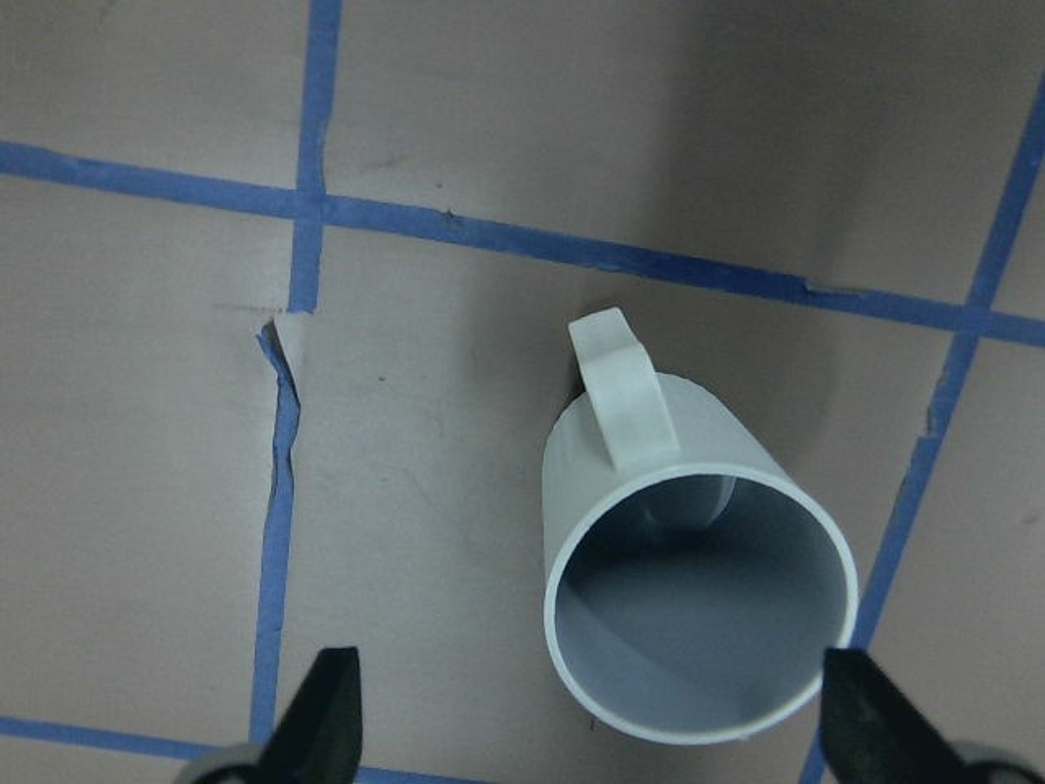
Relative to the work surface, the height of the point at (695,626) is 2.0 inches.
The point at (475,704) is 0.0 inches above the work surface.
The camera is 10.6 inches above the work surface.
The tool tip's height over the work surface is 5.2 inches.
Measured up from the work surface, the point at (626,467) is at 3.4 inches.
